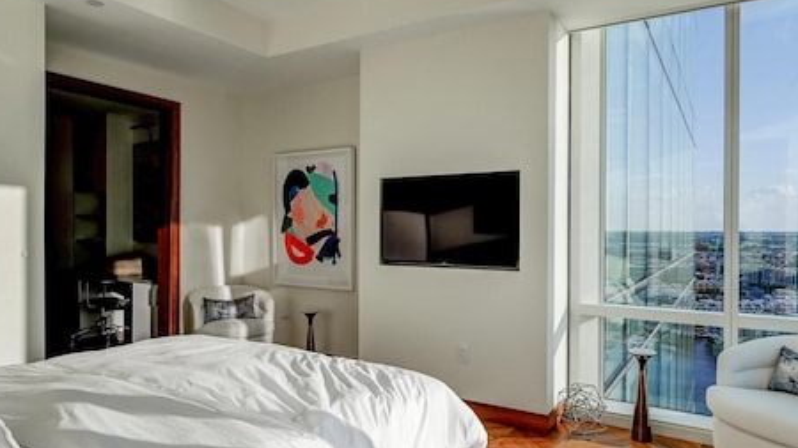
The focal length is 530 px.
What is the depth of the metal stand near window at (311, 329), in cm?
448.6
